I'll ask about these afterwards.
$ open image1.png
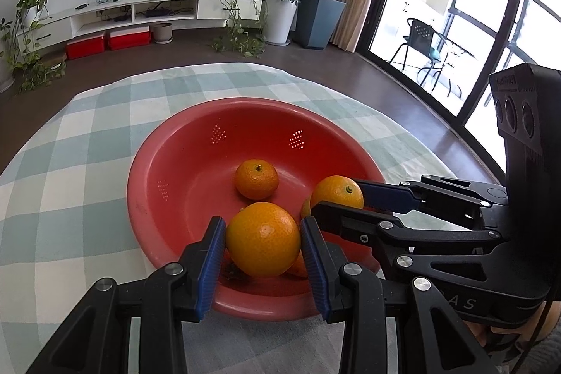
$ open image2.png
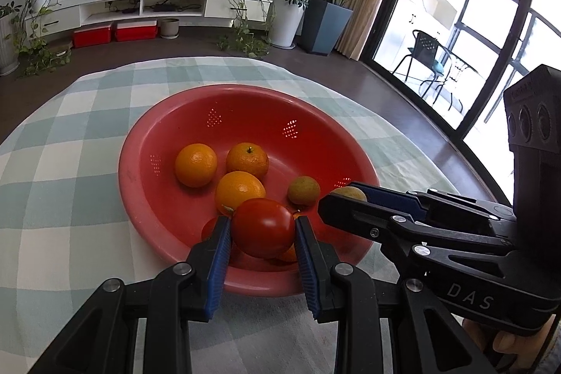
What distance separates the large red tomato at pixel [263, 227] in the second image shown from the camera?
10.6 cm
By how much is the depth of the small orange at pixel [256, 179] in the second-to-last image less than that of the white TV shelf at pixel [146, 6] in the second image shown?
126.0 cm
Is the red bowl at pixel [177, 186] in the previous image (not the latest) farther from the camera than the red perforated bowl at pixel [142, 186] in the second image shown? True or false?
true
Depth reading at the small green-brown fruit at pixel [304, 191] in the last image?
19.9 cm
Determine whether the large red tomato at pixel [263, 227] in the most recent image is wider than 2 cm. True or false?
true
